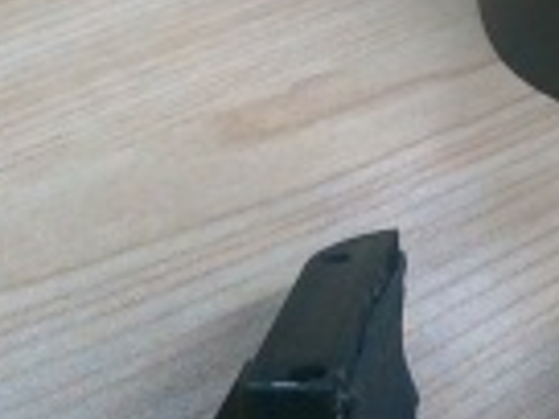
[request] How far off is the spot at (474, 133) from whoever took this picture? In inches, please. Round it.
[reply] approx. 5 inches
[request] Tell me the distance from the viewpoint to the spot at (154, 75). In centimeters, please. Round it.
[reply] approx. 14 centimeters
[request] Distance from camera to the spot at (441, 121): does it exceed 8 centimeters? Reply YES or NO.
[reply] YES
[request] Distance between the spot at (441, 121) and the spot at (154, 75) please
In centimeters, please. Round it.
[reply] approx. 4 centimeters
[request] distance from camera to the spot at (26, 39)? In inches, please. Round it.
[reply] approx. 6 inches
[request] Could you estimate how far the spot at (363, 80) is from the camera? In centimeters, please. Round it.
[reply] approx. 14 centimeters
